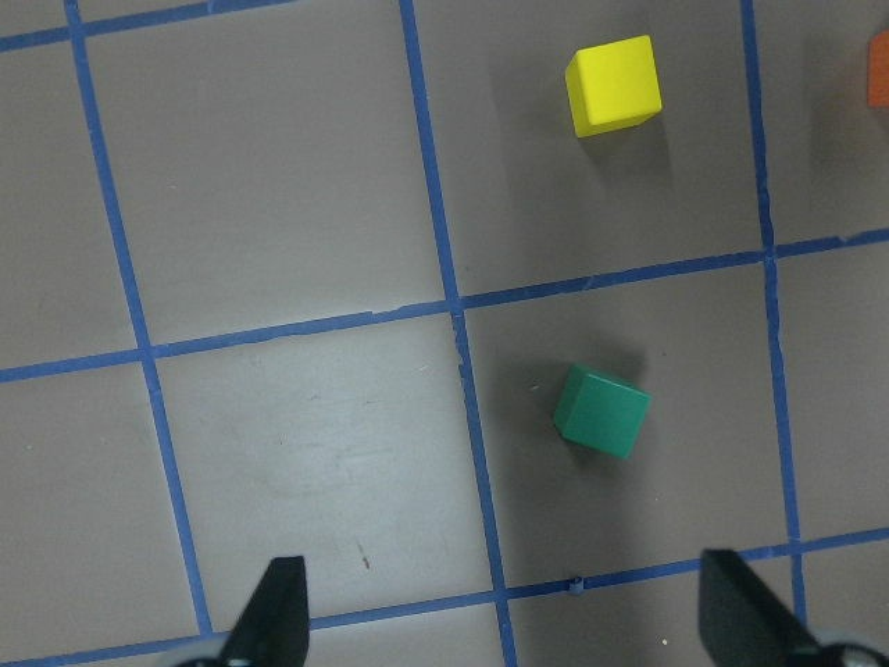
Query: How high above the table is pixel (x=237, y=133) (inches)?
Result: about 0.0 inches
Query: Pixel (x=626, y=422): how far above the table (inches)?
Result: about 2.1 inches
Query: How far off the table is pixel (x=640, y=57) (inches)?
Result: about 1.9 inches
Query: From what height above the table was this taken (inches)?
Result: about 19.2 inches
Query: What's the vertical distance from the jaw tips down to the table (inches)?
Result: about 13.2 inches
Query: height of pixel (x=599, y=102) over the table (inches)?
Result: about 1.9 inches
